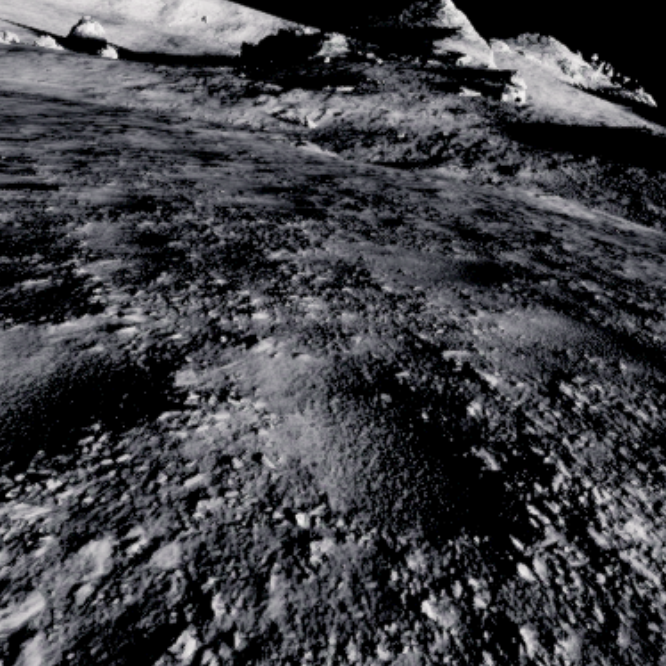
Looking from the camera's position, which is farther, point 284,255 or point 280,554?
point 284,255

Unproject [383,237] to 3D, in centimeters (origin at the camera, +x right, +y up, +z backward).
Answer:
(51, 99, -573)

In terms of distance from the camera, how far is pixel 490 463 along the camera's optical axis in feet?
5.88

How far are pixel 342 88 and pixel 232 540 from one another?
149 ft

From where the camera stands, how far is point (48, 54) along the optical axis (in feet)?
105

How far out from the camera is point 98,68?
30.6 m

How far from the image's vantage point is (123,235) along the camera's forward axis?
12.2ft

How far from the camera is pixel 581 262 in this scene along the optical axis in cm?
649

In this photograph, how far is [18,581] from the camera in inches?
41.4

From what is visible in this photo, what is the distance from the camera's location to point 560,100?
2120 inches

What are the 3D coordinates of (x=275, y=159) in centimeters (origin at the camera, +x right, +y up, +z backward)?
(-140, 422, -1323)

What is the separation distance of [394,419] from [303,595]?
850mm

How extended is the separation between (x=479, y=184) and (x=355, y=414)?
19.6 metres

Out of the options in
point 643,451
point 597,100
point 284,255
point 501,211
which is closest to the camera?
point 643,451

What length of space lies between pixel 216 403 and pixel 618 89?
3548 inches

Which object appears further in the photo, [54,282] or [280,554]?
[54,282]

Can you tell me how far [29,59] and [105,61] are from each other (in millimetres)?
4926

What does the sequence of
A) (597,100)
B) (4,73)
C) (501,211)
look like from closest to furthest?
1. (501,211)
2. (4,73)
3. (597,100)

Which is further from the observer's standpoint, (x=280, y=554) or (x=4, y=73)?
(x=4, y=73)

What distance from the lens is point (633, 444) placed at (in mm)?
2132

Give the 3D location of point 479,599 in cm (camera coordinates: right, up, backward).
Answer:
(30, -53, -126)

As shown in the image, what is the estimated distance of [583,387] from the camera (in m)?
2.60

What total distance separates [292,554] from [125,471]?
0.46 metres
